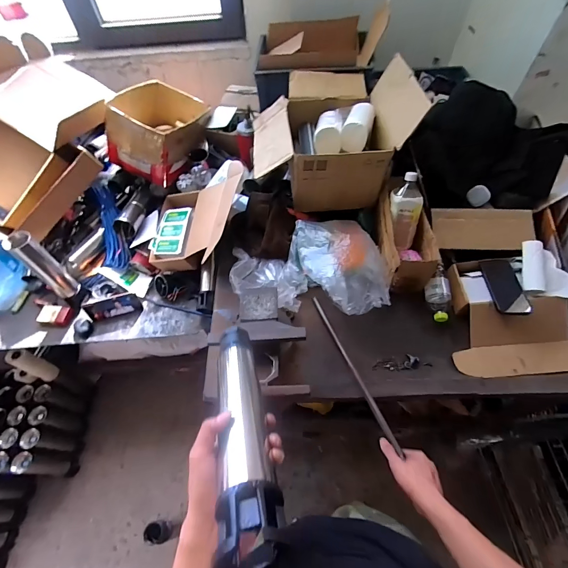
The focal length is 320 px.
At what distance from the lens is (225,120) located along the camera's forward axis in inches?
48.66

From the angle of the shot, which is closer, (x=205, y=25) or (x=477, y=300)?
(x=477, y=300)

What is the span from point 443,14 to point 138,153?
55.25 inches

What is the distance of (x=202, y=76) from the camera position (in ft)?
4.795

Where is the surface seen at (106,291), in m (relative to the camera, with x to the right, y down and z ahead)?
(-0.584, 0.024, 1.056)

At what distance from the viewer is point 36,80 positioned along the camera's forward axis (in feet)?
3.746

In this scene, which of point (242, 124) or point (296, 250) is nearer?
point (296, 250)

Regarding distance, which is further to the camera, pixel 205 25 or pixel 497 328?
pixel 205 25

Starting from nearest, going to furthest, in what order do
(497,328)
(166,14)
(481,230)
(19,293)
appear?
(497,328), (481,230), (19,293), (166,14)

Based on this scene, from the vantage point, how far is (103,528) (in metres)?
1.240

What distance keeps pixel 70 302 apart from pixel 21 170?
0.528 metres

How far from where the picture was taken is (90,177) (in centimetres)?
106.6

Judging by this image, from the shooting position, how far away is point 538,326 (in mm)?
819

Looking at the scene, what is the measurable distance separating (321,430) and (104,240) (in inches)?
44.93

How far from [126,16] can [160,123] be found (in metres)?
0.467

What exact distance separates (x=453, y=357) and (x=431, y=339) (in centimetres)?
6.8

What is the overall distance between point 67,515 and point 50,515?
6.9cm

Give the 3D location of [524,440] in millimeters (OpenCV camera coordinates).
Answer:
(784, 511, 1050)

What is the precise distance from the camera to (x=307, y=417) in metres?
1.395

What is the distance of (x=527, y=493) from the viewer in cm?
100.8

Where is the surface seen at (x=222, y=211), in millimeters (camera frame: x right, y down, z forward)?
(-178, -209, 925)

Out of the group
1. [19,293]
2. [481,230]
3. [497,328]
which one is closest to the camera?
[497,328]

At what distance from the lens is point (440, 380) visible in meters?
0.795
